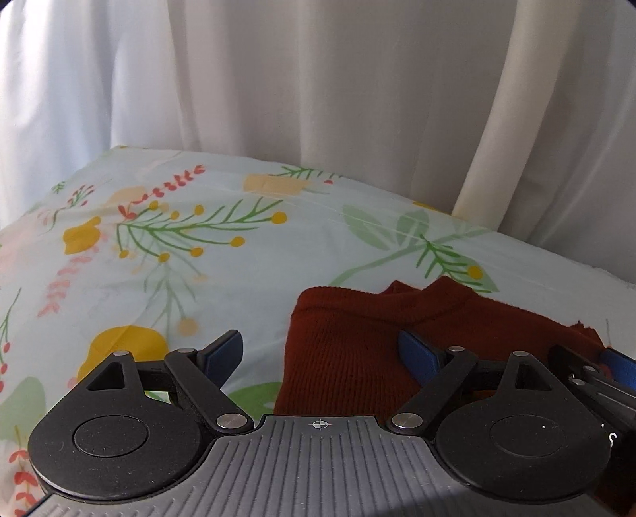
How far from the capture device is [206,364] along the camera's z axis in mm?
99

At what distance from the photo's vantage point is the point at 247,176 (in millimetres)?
297

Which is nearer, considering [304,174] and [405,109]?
[405,109]

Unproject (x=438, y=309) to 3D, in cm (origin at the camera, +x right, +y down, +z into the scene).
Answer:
(6.4, 2.6, 14.8)

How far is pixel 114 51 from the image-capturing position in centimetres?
29.5

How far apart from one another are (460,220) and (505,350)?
0.151m

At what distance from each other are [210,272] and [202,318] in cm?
4.0

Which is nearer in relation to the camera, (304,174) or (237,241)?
(237,241)

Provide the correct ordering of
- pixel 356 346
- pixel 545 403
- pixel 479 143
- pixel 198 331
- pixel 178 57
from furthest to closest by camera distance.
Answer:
pixel 178 57 → pixel 479 143 → pixel 198 331 → pixel 356 346 → pixel 545 403

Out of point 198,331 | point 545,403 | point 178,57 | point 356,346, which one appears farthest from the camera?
point 178,57

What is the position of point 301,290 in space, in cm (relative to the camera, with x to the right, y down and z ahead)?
(-1.2, 1.9, 19.8)

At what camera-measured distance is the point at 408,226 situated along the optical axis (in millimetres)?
240

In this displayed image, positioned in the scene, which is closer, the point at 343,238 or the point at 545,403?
the point at 545,403

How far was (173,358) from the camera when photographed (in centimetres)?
8.8

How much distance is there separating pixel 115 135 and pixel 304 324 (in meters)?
0.529

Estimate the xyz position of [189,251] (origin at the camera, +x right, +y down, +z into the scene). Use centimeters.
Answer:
(-10.4, -0.7, 22.2)

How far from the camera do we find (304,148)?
31.8cm

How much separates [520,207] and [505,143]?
0.100 m

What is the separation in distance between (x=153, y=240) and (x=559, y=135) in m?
0.400

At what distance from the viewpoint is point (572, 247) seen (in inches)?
10.53

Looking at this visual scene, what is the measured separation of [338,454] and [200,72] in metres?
0.391

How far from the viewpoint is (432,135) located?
0.260 meters

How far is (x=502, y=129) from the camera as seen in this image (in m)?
0.202
